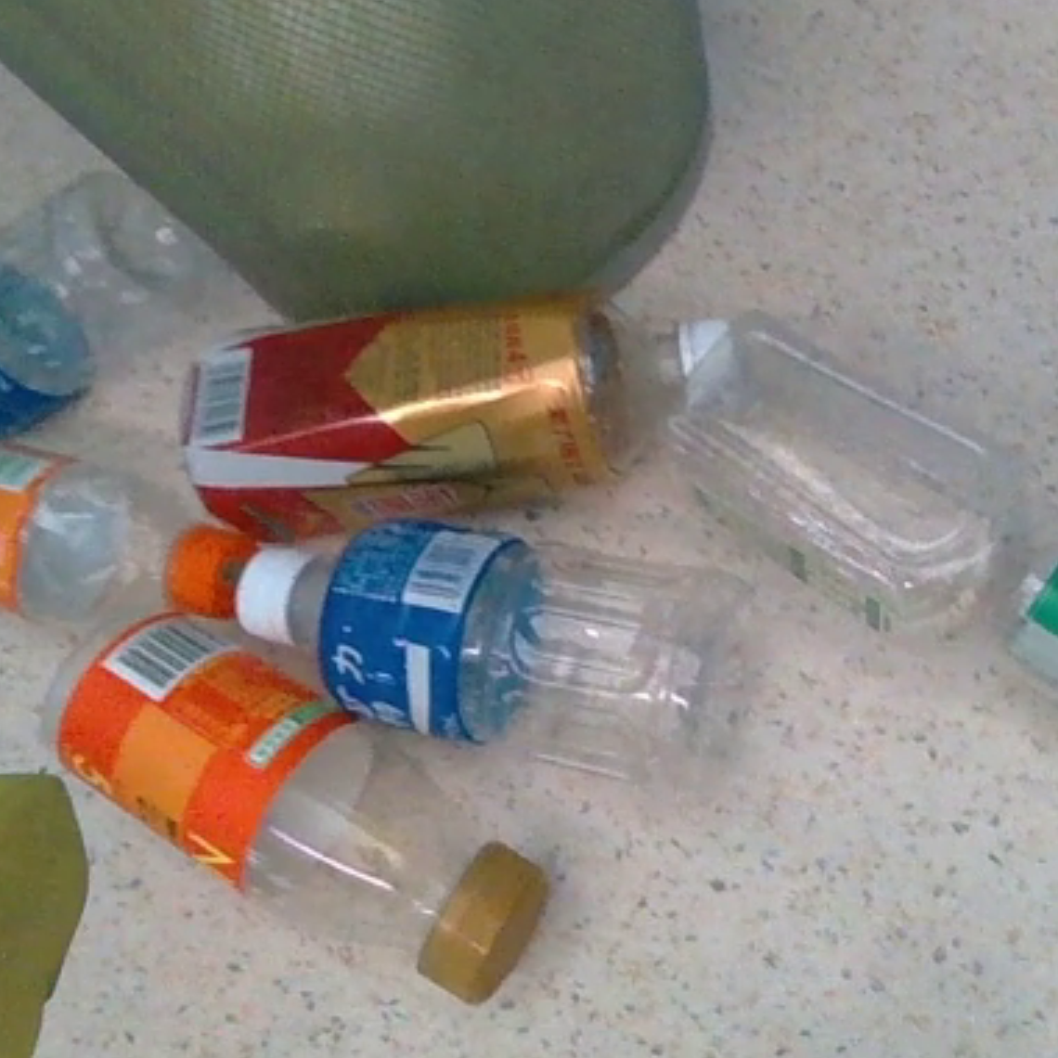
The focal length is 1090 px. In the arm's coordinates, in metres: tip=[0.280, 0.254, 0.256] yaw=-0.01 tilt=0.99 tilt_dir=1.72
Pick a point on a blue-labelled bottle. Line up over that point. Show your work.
Blue-labelled bottle: pixel (90, 274)
Going straight down, the gripper lands at: (819, 964)
Error right in the image ≈ -0.250 m
Error up in the image ≈ 0.241 m
Image right, in the arm's axes = (cos(yaw), sin(yaw)) = (cos(-0.01), sin(-0.01)) = (1.000, -0.010)
Image up, in the arm's axes = (-sin(yaw), cos(yaw)) = (0.010, 1.000)
Move = error right × image right + error up × image up = -0.250 × (1.000, -0.010) + 0.241 × (0.010, 1.000) = (-0.248, 0.243) m
Target = tip + move = (0.280, 0.254) + (-0.248, 0.243) = (0.032, 0.497) m
Distance to move = √((-0.248)² + 0.243²) = 0.347 m
Lined up to begin with (within 0.02 m)? 0.347 ≥ 0.02, so no
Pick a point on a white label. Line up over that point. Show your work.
White label: pixel (165, 650)
Going straight down, the gripper lands at: (819, 964)
Error right in the image ≈ -0.184 m
Error up in the image ≈ 0.086 m
Image right, in the arm's axes = (cos(yaw), sin(yaw)) = (cos(-0.01), sin(-0.01)) = (1.000, -0.010)
Image up, in the arm's axes = (-sin(yaw), cos(yaw)) = (0.010, 1.000)
Move = error right × image right + error up × image up = -0.184 × (1.000, -0.010) + 0.086 × (0.010, 1.000) = (-0.183, 0.088) m
Target = tip + move = (0.280, 0.254) + (-0.183, 0.088) = (0.097, 0.342) m
Distance to move = √((-0.183)² + 0.088²) = 0.203 m
Lined up to begin with (within 0.02 m)? 0.203 ≥ 0.02, so no
